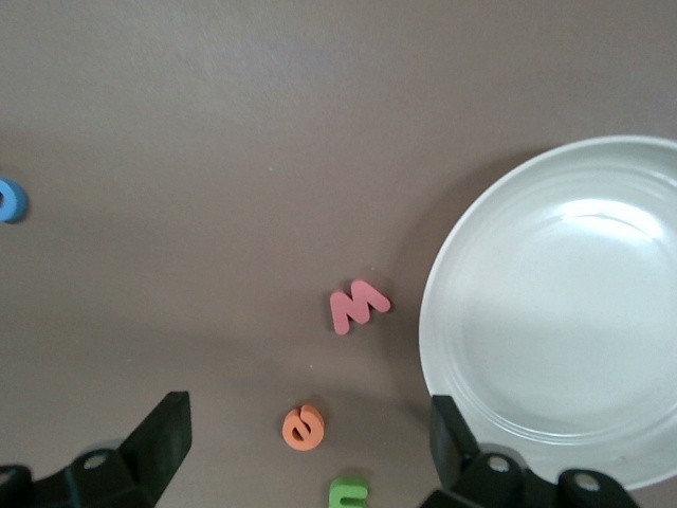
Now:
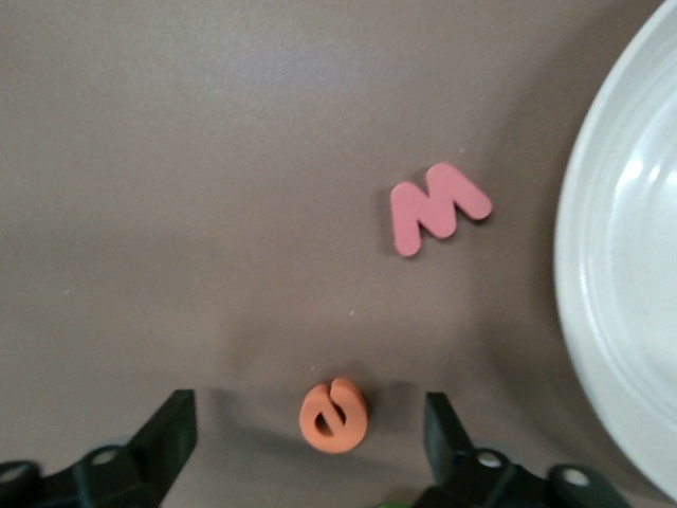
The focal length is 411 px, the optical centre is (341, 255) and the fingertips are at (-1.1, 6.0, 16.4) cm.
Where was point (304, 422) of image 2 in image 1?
[285, 432]
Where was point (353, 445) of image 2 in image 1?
[316, 445]
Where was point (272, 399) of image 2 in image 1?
[264, 419]
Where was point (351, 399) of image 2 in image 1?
[314, 418]
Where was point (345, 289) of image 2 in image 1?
[306, 352]
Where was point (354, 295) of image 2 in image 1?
[312, 356]
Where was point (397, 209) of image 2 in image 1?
[334, 307]
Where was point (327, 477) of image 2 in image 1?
[301, 464]
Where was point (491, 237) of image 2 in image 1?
[392, 320]
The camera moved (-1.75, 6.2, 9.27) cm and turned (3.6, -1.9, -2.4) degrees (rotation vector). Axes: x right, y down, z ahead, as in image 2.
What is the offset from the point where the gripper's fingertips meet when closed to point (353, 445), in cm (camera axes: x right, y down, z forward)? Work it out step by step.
Same point in image 1: (316, 445)
Lens distortion: small
Corrected for the turn = (316, 445) rotated by (-3.6, 1.9, 2.4) degrees = (320, 476)
Disparity in x = 320 - 353 = -33 px
Pixels from centre = 320 - 341 = -21 px
Depth = (focal length * move right - pixels from centre * move ahead) / disparity = (411 * (-1.75) - (-21) * 9.27) / (-33) = (-719.25 - (-194.67)) / (-33) = -524.58 / (-33) = 15.9 cm
Right of the camera = (x - centre x) * depth / focal length = (353 - 341) * 15.9 / 411 = 0.5 cm
Down from the camera = (y - centre y) * depth / focal length = (445 - 255) * 15.9 / 411 = 7.4 cm
From the fingertips = (right, down, depth) - fingertips = (0.5, 7.4, 15.9) - (-1.1, 6.0, 16.4) = (1.6, 1.4, -0.5) cm
Between the fingers? maybe
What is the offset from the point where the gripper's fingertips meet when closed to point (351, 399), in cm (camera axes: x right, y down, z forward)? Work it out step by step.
Same point in image 1: (314, 418)
Lens distortion: small
Corrected for the turn = (314, 418) rotated by (-3.6, 1.9, 2.4) degrees = (320, 447)
Disparity in y = 447 - 399 = 48 px
Pixels from centre = 447 - 255 = 192 px
Depth = (focal length * move down - pixels from centre * move ahead) / disparity = (411 * 6.2 - 192 * 9.27) / 48 = (2548.2 - 1779.84) / 48 = 768.36 / 48 = 16.0 cm
Right of the camera = (x - centre x) * depth / focal length = (351 - 341) * 16.0 / 411 = 0.4 cm
Down from the camera = (y - centre y) * depth / focal length = (399 - 255) * 16.0 / 411 = 5.6 cm
From the fingertips = (right, down, depth) - fingertips = (0.4, 5.6, 16.0) - (-1.1, 6.0, 16.4) = (1.5, -0.4, -0.4) cm
Between the fingers? yes
